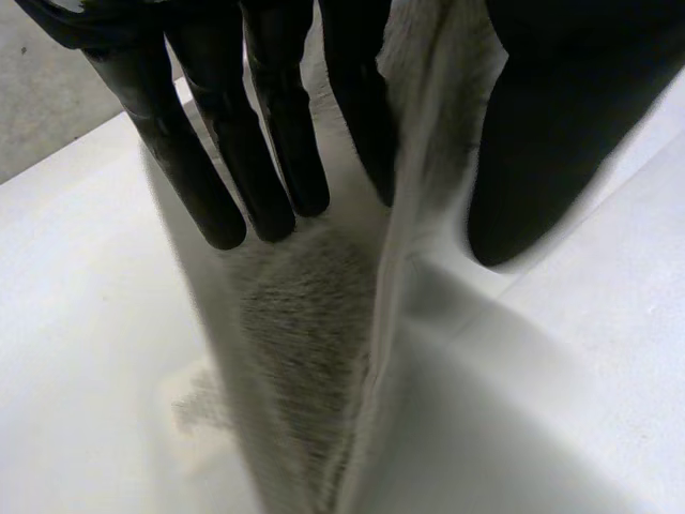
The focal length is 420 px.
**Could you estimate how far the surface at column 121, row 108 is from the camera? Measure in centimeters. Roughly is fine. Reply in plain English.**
I'd say 53 cm.

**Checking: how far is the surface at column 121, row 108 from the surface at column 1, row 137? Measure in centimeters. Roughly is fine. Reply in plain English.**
Around 13 cm, point to point.

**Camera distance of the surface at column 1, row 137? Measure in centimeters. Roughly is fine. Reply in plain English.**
Roughly 48 cm.

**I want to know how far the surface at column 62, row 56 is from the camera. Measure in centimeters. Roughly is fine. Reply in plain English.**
Roughly 48 cm.

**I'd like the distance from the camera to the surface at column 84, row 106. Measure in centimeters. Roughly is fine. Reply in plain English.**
Close to 51 cm.

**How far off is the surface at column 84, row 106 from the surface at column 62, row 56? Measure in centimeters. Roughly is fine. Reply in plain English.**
Approximately 6 cm.

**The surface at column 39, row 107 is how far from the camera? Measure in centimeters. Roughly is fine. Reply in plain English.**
I'd estimate 49 cm.

